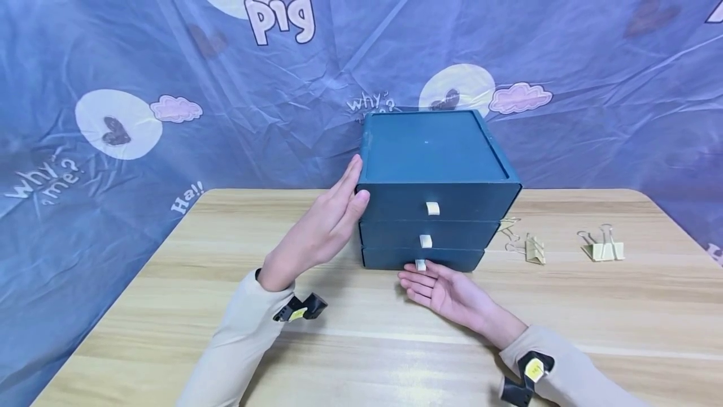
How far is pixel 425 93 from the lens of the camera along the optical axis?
0.46 metres

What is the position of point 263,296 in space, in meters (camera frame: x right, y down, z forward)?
(-0.094, 0.105, 0.266)

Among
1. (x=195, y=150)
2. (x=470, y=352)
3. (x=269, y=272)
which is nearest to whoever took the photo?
(x=269, y=272)

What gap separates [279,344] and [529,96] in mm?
592

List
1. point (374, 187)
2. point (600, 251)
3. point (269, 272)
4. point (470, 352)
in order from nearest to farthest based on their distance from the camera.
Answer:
1. point (269, 272)
2. point (374, 187)
3. point (470, 352)
4. point (600, 251)

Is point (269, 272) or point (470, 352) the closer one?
point (269, 272)

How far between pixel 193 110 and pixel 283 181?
0.23 m

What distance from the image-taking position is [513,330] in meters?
0.33

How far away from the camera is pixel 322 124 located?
1.676ft

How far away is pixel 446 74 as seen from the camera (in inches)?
16.91

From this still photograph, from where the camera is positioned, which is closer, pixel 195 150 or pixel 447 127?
pixel 447 127

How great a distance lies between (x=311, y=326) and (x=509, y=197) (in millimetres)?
343

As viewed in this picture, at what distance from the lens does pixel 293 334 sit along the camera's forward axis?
0.39 metres

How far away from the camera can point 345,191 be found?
0.29 m

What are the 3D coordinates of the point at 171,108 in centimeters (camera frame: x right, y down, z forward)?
(-34.3, -19.8, 48.8)

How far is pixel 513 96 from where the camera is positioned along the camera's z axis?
0.45 m

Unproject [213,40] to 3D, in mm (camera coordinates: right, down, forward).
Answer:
(-217, -278, 400)

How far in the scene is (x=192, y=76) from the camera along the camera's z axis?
0.44 m

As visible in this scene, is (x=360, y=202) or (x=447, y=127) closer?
(x=360, y=202)

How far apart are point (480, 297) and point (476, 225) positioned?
4.31 inches

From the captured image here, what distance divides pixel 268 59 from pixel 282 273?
0.38m

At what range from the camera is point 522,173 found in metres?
0.56

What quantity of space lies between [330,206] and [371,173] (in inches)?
3.20
